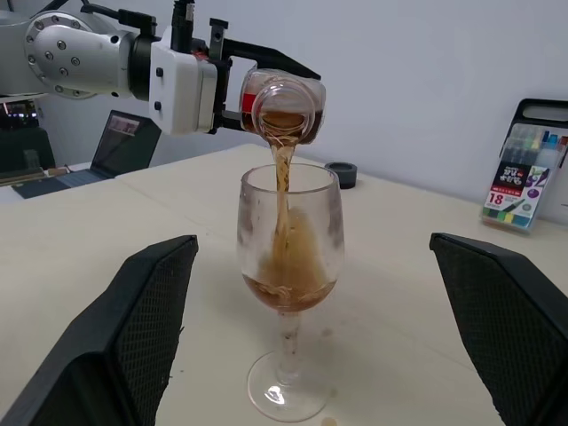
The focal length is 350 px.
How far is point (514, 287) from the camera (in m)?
0.068
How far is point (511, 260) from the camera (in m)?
0.074
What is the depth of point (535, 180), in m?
0.494
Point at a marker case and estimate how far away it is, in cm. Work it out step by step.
Pixel: (520, 167)
Opposite edges: (511, 225), (550, 100)
Span in the image = sqrt((550 - 511)**2 + (225 - 100)**2) = 131 px
Real span ~ 19.4 cm
Distance = focal length * real span / span in the image = 350 * 19.4 / 131 = 51.8 cm
